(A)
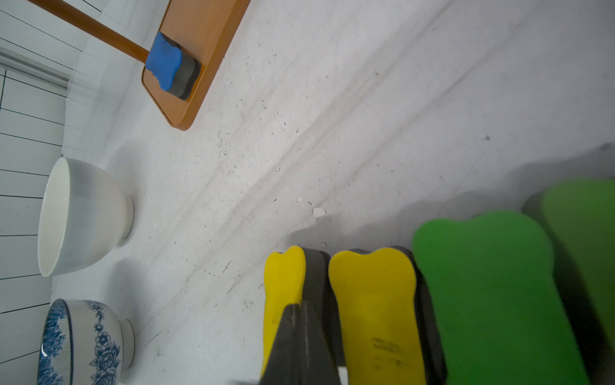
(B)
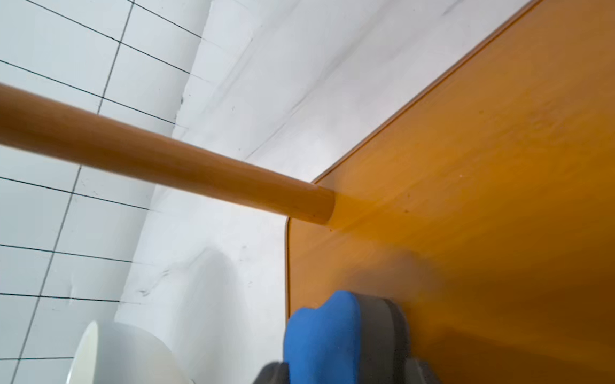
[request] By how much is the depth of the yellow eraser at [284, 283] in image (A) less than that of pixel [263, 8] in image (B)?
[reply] 0.244 m
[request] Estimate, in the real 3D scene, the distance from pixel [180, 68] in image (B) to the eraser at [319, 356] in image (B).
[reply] about 0.602 m
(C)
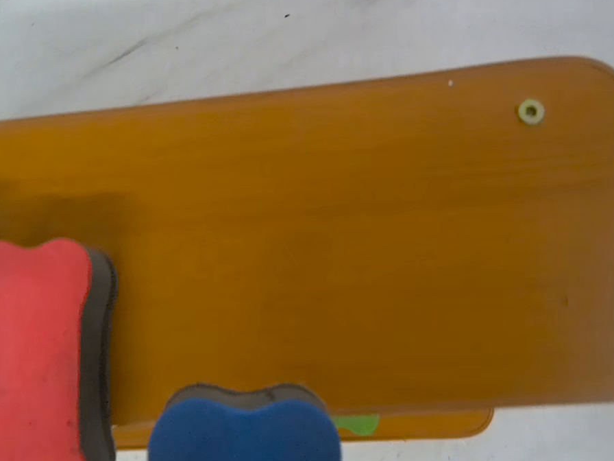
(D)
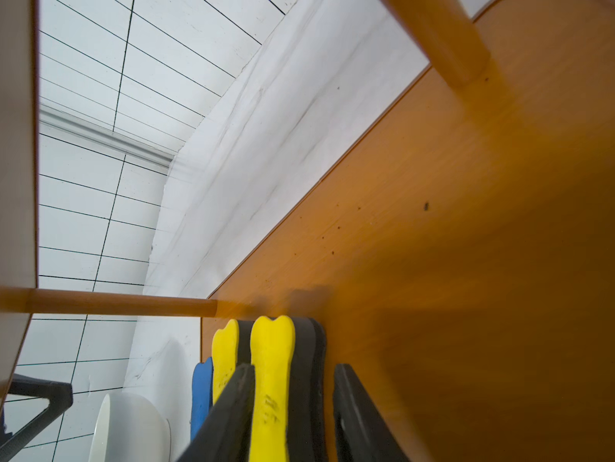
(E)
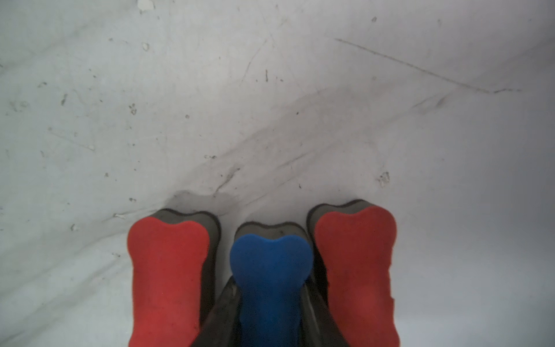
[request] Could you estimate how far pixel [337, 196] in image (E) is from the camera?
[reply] about 0.105 m
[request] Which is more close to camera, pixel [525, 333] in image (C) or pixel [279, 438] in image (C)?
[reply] pixel [279, 438] in image (C)
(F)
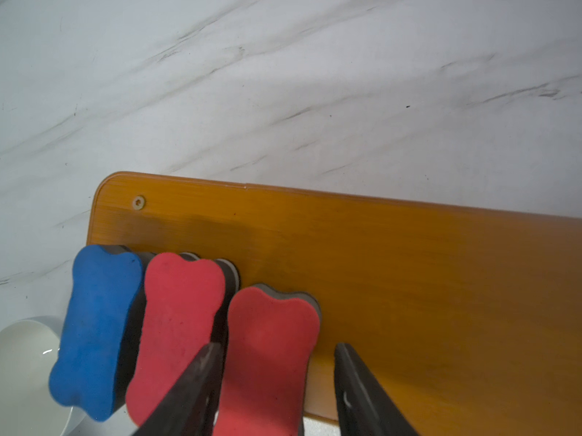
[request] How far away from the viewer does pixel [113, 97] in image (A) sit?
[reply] about 0.364 m
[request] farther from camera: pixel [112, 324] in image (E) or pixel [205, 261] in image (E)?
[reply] pixel [112, 324] in image (E)
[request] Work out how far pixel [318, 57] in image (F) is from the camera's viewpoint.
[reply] about 0.284 m
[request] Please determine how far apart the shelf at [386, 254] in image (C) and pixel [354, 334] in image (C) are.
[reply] about 0.025 m
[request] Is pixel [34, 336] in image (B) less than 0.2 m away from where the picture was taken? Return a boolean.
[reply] false
